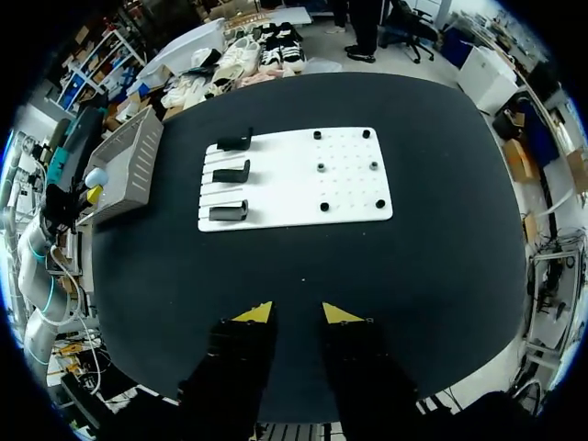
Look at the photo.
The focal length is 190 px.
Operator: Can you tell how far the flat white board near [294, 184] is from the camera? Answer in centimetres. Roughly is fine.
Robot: 28 centimetres.
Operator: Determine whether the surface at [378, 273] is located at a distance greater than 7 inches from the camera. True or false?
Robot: True.
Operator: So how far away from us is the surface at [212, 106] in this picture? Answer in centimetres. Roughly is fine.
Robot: 34 centimetres.
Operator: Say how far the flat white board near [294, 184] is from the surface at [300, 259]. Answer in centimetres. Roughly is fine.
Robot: 11 centimetres.
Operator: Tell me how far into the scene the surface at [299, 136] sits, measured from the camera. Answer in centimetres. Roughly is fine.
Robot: 29 centimetres.
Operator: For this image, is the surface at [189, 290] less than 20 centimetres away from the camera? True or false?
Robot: False.
